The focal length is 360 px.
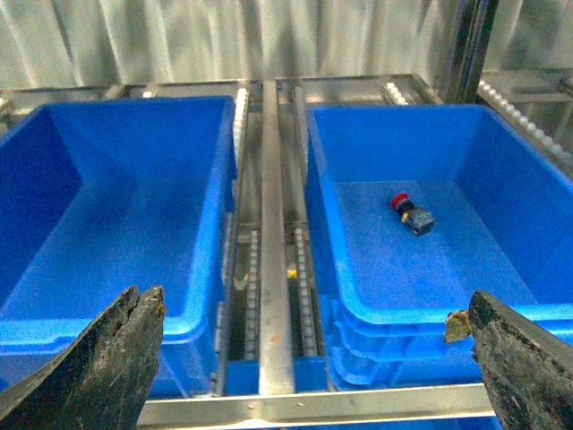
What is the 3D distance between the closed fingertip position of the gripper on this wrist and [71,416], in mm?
61

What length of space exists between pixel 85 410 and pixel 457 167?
30.03 inches

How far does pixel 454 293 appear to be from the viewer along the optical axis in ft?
1.718

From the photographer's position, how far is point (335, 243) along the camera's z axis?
389 millimetres

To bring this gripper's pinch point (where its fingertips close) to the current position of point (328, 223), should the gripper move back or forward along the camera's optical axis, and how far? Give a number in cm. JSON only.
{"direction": "forward", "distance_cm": 32.4}

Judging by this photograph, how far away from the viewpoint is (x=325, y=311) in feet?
1.517

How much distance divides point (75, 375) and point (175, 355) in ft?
0.979

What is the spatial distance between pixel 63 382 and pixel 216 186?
0.412 meters

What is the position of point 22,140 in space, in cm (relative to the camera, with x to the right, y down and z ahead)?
(-44.0, -13.2, 58.8)

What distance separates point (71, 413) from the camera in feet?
0.214

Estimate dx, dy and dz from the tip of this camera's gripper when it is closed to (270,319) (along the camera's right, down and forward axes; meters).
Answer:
(-0.028, 0.102, 0.342)

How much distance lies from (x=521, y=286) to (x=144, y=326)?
593mm

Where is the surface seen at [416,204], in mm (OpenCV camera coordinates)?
(247, -28, 678)

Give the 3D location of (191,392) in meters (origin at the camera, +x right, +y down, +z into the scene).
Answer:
(-0.108, 0.195, 0.398)

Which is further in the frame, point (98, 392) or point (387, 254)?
point (387, 254)

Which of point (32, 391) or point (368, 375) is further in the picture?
point (368, 375)

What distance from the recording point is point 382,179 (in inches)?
28.64

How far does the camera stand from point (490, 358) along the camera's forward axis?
0.086 meters

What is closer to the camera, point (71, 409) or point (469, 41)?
point (71, 409)

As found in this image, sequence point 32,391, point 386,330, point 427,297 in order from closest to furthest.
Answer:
point 32,391
point 386,330
point 427,297

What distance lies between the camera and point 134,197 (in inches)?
27.77

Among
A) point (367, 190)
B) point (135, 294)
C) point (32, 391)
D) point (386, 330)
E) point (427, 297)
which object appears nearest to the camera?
point (32, 391)

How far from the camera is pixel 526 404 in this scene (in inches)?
3.03

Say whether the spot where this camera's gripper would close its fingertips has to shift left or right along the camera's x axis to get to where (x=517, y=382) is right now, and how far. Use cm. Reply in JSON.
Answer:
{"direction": "right", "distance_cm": 4.4}

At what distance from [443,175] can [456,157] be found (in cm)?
4.3

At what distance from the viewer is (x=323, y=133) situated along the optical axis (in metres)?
0.667

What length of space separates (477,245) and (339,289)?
37.0 cm
